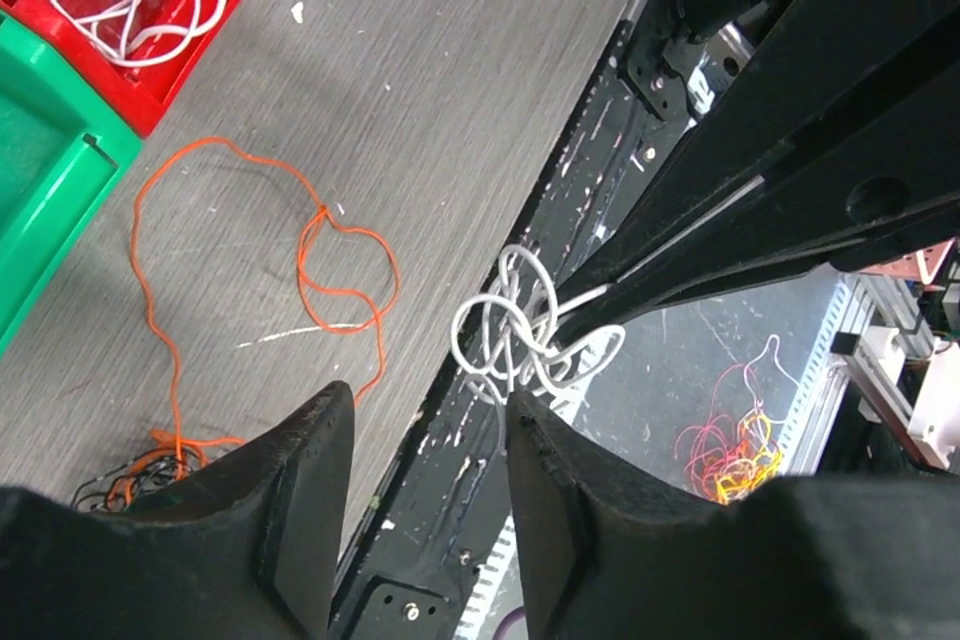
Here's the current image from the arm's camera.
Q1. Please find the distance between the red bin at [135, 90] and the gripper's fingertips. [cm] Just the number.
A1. 18

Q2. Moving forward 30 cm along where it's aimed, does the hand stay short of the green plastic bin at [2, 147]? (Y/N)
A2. N

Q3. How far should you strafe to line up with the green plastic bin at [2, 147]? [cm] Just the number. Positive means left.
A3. 18

